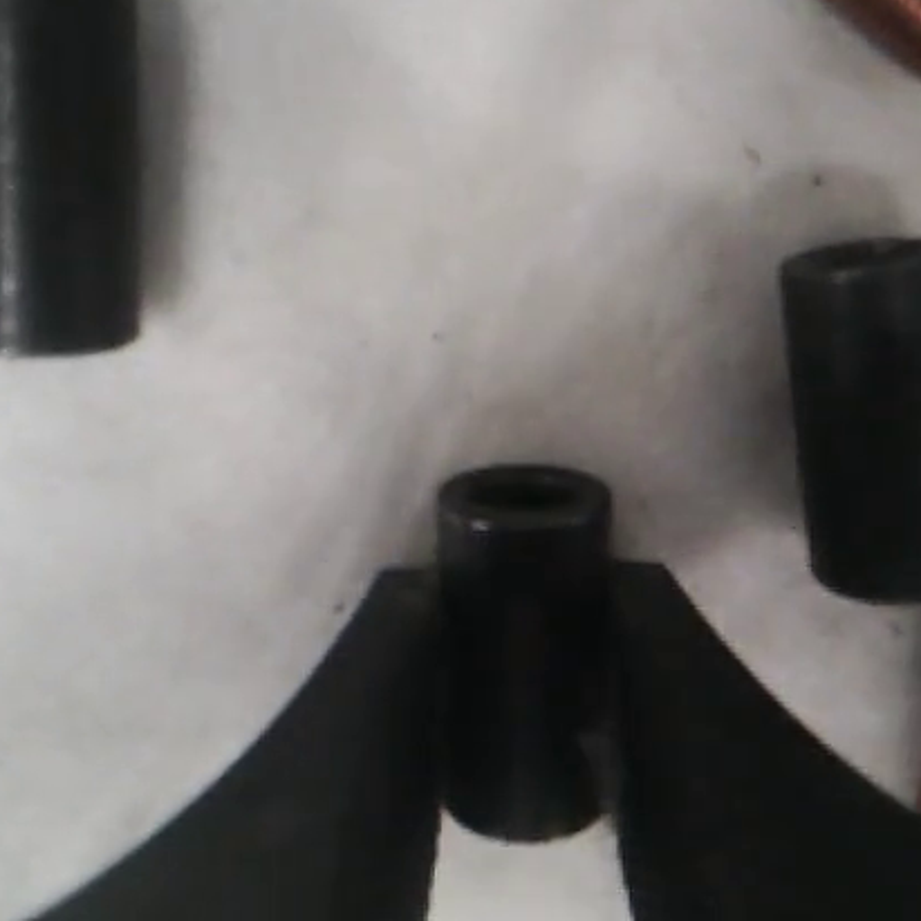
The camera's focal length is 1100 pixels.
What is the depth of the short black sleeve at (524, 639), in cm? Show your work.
Actual size ≈ 3.7 cm
Endpoints: (524, 464), (524, 841)
Size in pixels = 841 - 464 = 377 px
Distance from the camera = focal length * actual size / size in pixels = 1100 * 3.7 / 377 = 10.8 cm
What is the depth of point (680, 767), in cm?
7.8
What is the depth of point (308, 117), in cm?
11.3
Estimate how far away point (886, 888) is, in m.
0.062
